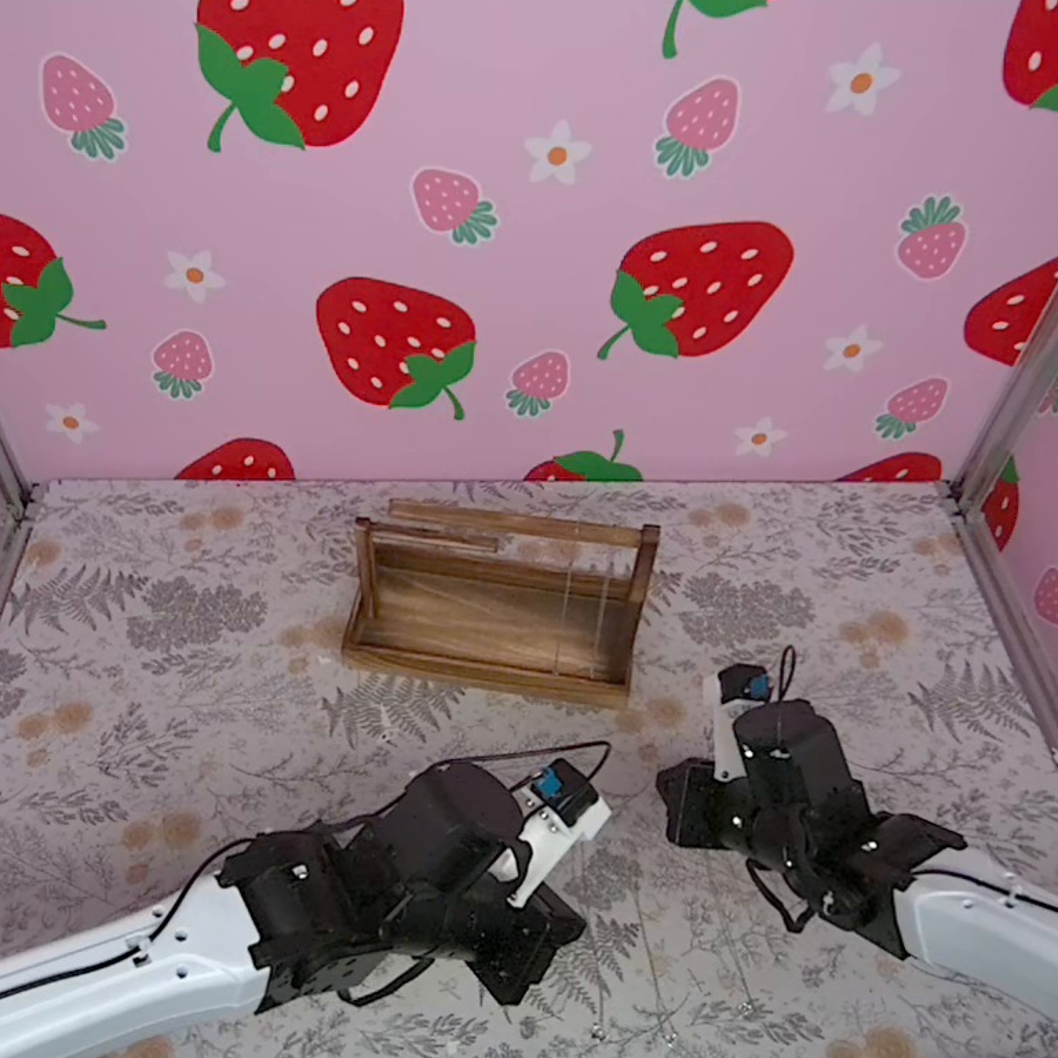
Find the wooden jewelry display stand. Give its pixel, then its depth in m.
(448, 590), 1.134 m
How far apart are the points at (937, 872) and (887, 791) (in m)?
0.404
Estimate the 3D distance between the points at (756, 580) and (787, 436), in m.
0.205
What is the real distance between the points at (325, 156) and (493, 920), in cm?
71.0
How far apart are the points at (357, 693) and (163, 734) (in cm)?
20.1
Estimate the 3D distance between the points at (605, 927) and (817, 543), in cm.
54.9
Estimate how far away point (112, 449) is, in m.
1.235
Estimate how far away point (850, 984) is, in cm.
86.2
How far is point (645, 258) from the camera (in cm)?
104.4
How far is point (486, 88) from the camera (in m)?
0.919
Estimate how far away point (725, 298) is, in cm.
107.2
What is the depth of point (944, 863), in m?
0.608
